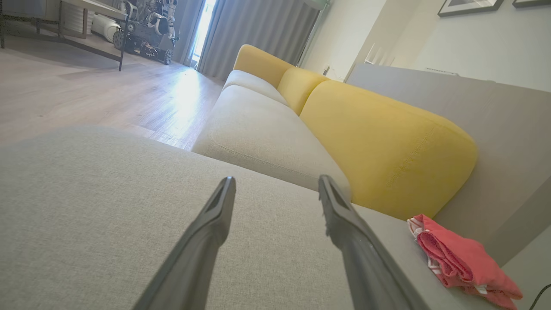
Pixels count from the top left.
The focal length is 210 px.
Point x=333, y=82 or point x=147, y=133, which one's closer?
point x=147, y=133
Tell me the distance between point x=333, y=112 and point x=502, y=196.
about 77.8 cm
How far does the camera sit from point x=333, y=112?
about 117.7 cm
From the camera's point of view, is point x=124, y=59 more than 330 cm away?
no
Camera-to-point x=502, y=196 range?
about 63.6 cm
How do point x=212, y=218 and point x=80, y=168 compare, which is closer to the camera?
point x=212, y=218
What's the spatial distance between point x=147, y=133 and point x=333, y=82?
about 121.7 cm
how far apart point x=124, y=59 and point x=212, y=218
about 286.1 cm
